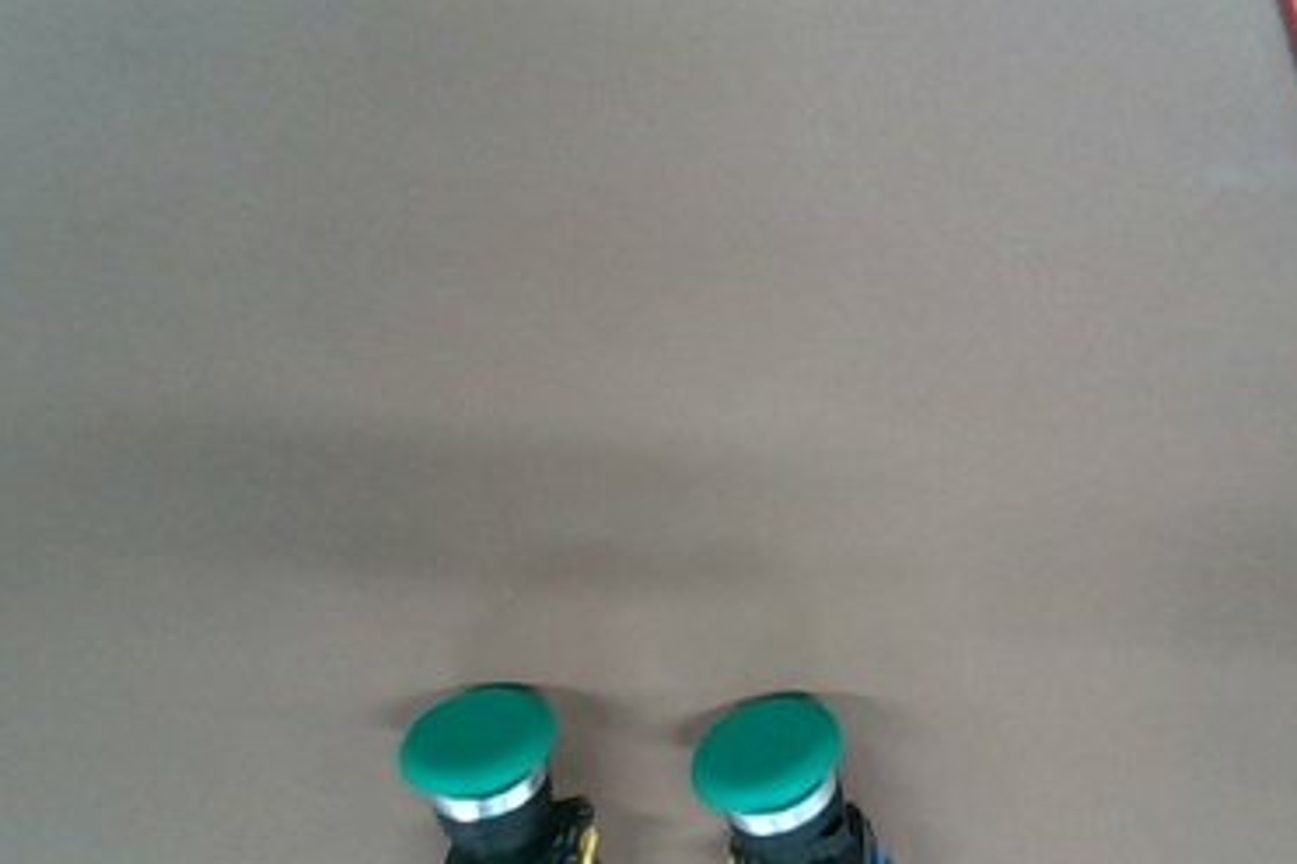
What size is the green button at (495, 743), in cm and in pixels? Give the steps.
True size ≈ 3.7 cm
Opposite edges: (403, 743), (554, 743)
Apparent size = 554 - 403 = 151 px
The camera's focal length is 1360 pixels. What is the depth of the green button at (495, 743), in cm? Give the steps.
Distance = focal length × true size / apparent size = 1360 × 3.7 / 151 = 33.3 cm
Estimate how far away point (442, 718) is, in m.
0.336
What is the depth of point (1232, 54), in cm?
27.9
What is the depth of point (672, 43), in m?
0.280
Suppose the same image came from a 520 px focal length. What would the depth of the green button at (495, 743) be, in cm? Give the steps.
Distance = focal length × true size / apparent size = 520 × 3.7 / 151 = 12.7 cm
